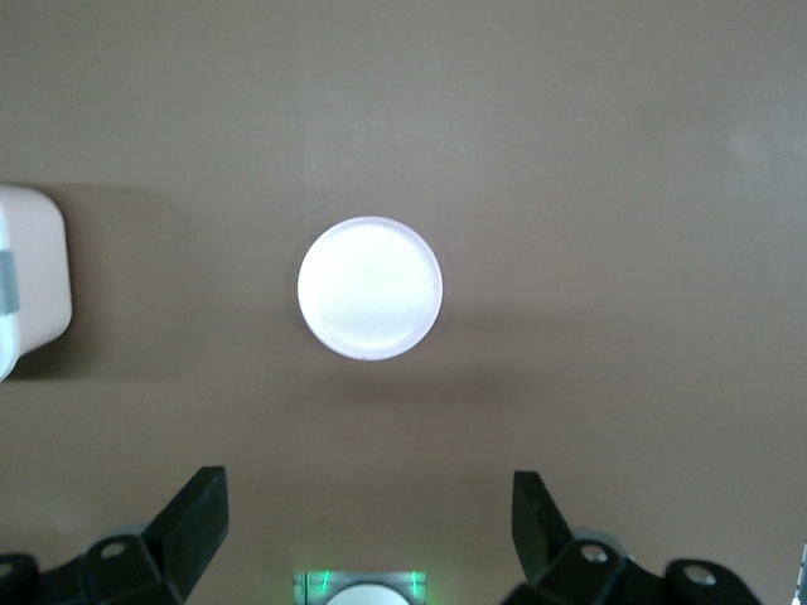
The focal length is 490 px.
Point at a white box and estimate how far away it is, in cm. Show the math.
Pixel: (34, 277)
Edge pixels: (35, 192), (35, 347)
Size in the image = 347 - 192 = 155 px
Real size: about 18.5 cm
Depth = focal length * real size / size in the image = 490 * 18.5 / 155 = 58.5 cm
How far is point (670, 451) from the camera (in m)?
0.699
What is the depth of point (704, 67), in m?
0.608
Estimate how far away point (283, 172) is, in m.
0.619
